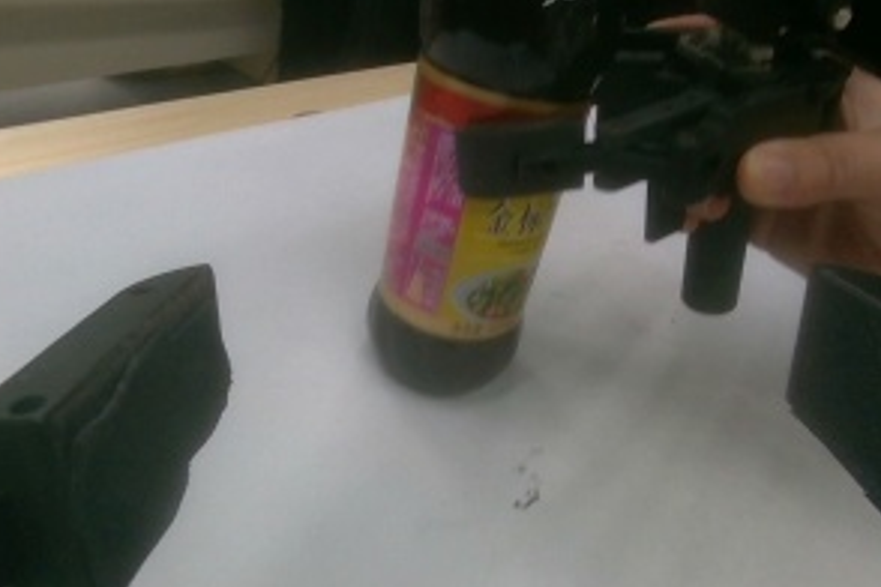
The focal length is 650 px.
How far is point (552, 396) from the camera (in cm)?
28.4
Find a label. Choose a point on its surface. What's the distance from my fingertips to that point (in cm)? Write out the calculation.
Where the fingertips would meet: pixel (499, 295), depth ≈ 11.4 cm
Label: pixel (462, 241), depth ≈ 22.5 cm
Ahead = object depth - fingertip depth = 22.5 - 11.4 = 11.1 cm
Right of the fingertips ≈ -0.3 cm
Down from the fingertips ≈ -1.1 cm
Distance = sqrt(ahead^2 + right^2 + down^2) = sqrt(11.1^2 + (-0.3)^2 + (-1.1)^2) = 11.2 cm
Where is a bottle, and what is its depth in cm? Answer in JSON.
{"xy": [519, 22], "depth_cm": 18.6}
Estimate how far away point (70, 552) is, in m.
0.059
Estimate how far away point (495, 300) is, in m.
0.242
